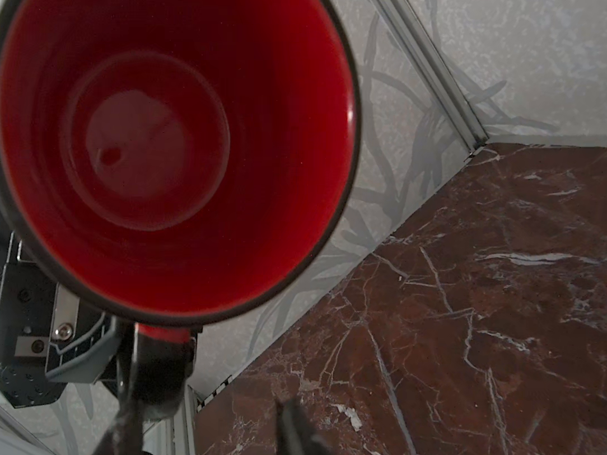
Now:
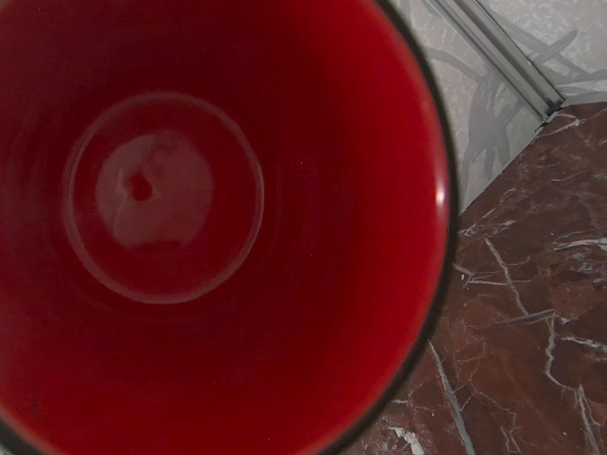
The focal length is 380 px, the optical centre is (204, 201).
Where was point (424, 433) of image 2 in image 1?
[363, 408]
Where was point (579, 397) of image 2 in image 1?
[488, 377]
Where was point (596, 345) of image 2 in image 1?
[503, 337]
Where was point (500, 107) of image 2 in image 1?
[439, 137]
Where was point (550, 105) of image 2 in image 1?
[477, 140]
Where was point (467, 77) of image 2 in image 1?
[416, 106]
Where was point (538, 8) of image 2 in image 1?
[479, 56]
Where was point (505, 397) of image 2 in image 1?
[431, 378]
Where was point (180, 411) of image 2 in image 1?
moved
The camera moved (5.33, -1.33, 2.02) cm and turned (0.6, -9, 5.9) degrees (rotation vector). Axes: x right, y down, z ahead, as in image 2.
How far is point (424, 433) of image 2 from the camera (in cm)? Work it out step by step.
Same point in image 1: (363, 408)
Lens distortion: small, but non-square pixels can throw off triangulation
Estimated depth ≈ 40.4 cm
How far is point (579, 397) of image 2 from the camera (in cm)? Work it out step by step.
Same point in image 1: (488, 377)
Lens distortion: small, but non-square pixels can throw off triangulation
Estimated depth ≈ 32.0 cm
